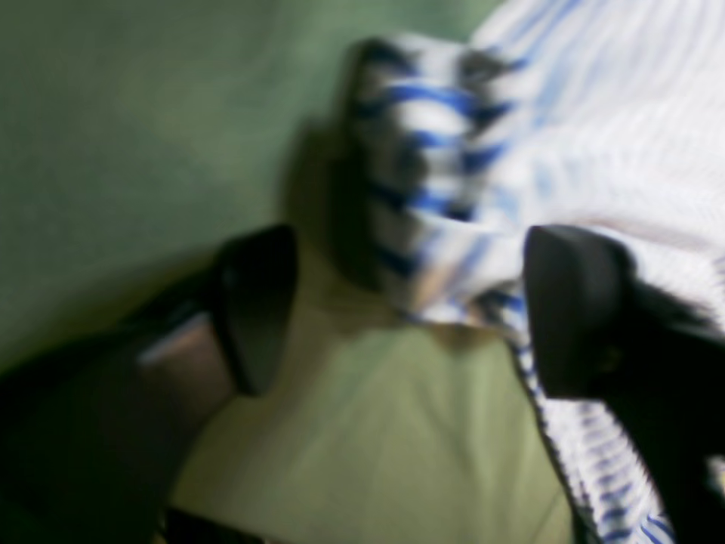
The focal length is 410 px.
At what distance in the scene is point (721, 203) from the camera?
0.318 metres

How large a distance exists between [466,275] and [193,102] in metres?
0.089

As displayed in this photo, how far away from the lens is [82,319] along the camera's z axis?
10.8cm

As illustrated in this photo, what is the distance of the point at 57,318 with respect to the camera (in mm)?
105

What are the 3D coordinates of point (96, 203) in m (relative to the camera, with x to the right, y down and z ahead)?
(-0.061, -0.016, 0.103)

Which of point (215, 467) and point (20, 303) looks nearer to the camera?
point (20, 303)

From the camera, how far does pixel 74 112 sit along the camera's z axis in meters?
0.097

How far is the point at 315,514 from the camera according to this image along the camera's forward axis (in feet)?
0.533

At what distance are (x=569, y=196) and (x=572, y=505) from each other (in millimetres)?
243

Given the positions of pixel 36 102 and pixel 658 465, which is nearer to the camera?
pixel 658 465

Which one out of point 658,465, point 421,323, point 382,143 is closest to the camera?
point 658,465

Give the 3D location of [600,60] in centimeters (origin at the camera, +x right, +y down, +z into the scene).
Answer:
(11.7, -10.5, 18.9)

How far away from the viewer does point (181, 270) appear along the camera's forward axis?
0.116m

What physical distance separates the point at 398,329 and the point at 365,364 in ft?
0.061

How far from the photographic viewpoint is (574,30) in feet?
0.574

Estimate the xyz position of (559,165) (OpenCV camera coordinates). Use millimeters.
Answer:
(97, -52, 192)

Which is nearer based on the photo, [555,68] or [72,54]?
[72,54]

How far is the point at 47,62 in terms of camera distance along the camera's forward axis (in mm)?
92

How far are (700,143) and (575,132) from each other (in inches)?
6.54

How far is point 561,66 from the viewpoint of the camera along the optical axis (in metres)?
0.176

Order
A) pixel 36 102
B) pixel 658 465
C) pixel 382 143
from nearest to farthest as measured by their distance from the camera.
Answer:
pixel 658 465 < pixel 36 102 < pixel 382 143

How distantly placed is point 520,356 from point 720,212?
0.268 m

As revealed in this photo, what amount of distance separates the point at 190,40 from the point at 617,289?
4.33 inches
